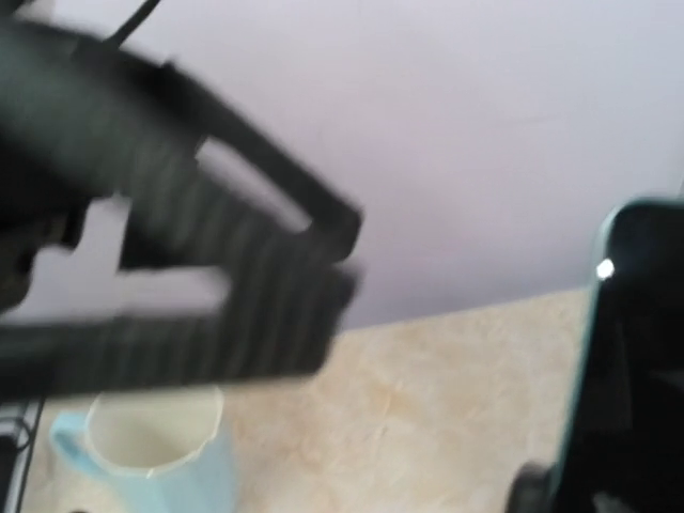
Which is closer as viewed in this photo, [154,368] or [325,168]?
[154,368]

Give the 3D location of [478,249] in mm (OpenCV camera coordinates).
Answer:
(148, -7, 560)

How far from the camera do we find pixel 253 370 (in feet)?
0.218

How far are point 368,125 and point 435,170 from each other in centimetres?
8.2

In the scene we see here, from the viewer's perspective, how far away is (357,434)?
41.8 centimetres

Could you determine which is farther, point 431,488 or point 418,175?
point 418,175

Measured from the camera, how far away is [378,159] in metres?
0.479

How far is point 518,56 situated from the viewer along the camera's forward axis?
0.450 metres

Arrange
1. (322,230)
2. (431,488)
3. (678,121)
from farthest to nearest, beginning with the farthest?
(678,121), (431,488), (322,230)

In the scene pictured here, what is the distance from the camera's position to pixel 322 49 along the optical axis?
41.5 centimetres

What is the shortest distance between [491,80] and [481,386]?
26.7cm

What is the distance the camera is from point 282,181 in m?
0.160

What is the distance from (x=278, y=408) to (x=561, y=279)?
37.1 centimetres

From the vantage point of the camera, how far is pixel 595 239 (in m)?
0.593

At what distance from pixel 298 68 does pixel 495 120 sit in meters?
0.187

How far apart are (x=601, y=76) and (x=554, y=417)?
318mm

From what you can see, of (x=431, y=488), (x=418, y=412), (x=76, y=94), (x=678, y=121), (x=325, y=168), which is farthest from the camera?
(x=678, y=121)

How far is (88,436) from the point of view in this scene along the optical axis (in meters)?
0.286

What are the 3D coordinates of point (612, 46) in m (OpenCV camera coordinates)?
(0.260, -0.198, 0.462)

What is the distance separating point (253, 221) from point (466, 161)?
1.521 ft

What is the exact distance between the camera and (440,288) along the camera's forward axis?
1.897 ft

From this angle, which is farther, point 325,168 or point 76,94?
point 325,168

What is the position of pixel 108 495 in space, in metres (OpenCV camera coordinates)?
(-0.171, 0.178, 0.371)
